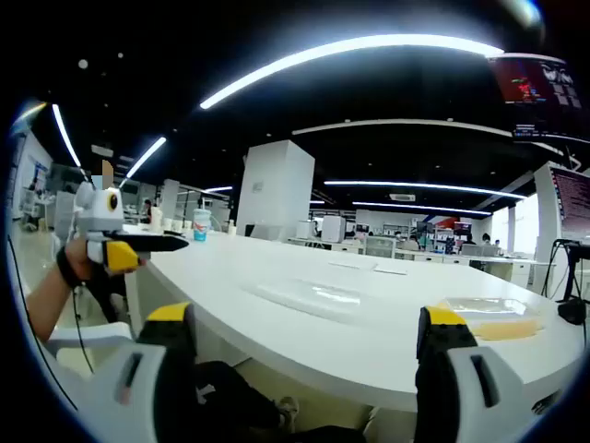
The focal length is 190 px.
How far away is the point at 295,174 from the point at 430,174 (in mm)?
3396

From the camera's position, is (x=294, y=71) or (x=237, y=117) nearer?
(x=294, y=71)

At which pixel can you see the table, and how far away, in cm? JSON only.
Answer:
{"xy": [387, 354], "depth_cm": 14.0}

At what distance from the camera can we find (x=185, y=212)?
4.990 meters

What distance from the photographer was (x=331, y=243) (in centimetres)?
286.4

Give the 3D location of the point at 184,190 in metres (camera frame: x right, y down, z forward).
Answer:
(-3.709, -1.050, 5.090)

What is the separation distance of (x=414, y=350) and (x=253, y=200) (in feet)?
11.823

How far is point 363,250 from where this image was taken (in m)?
2.543

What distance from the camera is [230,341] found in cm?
16.5

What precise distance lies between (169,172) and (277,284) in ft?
20.694

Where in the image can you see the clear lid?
(309, 297)

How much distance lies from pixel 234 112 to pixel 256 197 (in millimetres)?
1678

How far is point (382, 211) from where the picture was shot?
206.06 inches

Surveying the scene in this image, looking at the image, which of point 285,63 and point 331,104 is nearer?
point 285,63

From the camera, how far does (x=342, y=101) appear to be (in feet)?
8.143

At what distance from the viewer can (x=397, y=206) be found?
5110 millimetres

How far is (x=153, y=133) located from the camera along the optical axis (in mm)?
3127

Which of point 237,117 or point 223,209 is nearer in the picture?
point 237,117

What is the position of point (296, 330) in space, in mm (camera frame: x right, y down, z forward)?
(-10, 114, 186)

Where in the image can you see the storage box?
(488,317)
